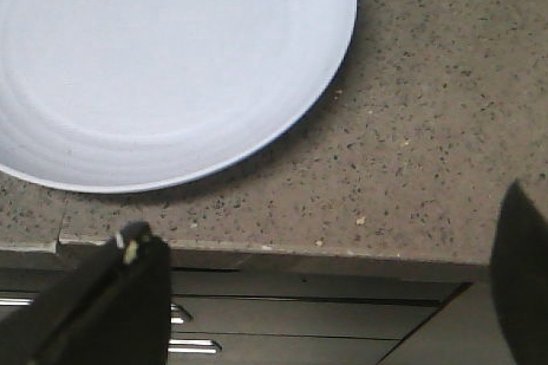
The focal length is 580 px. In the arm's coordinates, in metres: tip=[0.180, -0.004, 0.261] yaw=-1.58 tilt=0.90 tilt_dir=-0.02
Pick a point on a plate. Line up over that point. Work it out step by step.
Plate: at (142, 10)
Where the gripper would land: (328, 363)
Offset right in the picture ≈ -0.102 m
Offset up in the picture ≈ 0.187 m
Picture right, in the arm's axes = (cos(yaw), sin(yaw)) = (cos(-1.58), sin(-1.58)) = (-0.009, -1.000)
Picture up, in the arm's axes = (-sin(yaw), cos(yaw)) = (1.000, -0.009)
Move = offset right × picture right + offset up × picture up = -0.102 × (-0.009, -1.000) + 0.187 × (1.000, -0.009) = (0.188, 0.100) m
Target = tip + move = (0.180, -0.004) + (0.188, 0.100) = (0.368, 0.096) m
Length of the move = √(0.188² + 0.100²) = 0.213 m
Lined up to begin with (within 0.02 m)? 0.213 ≥ 0.02, so no
